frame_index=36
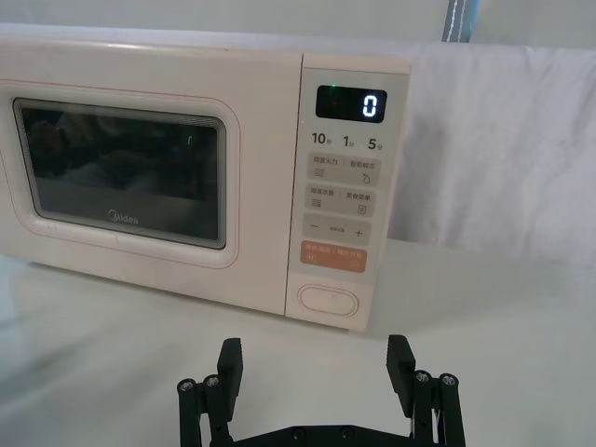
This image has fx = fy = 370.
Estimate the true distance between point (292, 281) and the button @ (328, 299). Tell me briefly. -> Somewhere around 3.7 cm.
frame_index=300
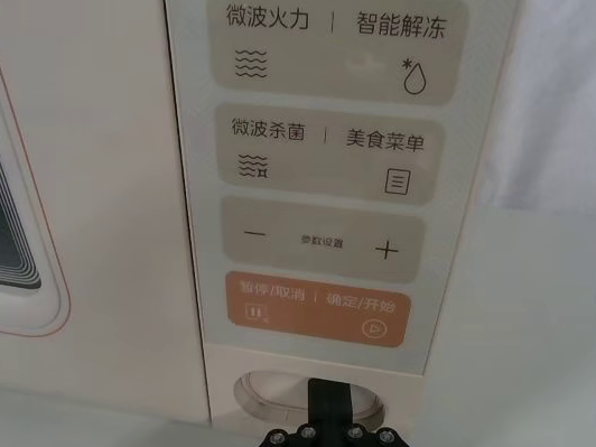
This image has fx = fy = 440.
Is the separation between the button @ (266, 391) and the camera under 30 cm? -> yes
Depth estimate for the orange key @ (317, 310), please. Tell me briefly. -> Depth: 14.1 cm.
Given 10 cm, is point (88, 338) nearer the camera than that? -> no
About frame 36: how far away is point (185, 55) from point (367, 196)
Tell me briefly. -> Looks like 18.6 cm.
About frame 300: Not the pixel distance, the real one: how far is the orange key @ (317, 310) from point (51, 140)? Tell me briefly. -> About 9.5 cm, straight-line.
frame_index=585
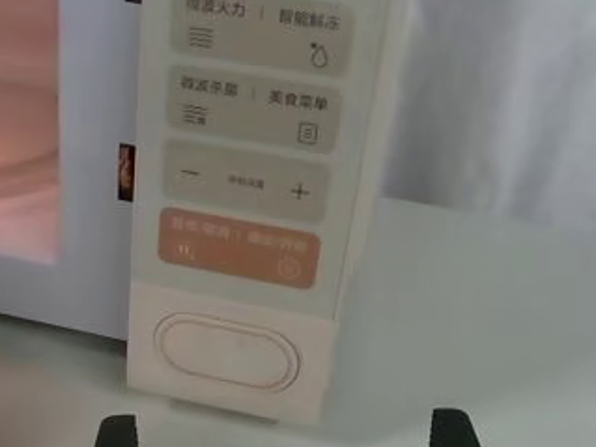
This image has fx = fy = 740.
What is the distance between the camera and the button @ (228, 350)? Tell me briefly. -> Maybe 28.7 cm.
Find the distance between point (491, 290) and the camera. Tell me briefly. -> Estimated at 44.6 cm.
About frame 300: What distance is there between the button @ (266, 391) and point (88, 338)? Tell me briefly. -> They're about 7.3 cm apart.
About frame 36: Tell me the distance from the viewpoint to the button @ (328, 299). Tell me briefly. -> 34.5 cm from the camera.
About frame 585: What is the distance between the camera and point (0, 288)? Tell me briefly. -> Approximately 32.6 cm.
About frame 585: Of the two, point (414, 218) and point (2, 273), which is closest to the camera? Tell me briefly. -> Point (2, 273) is the nearer one.
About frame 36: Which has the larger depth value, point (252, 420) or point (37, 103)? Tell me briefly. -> I think point (37, 103).
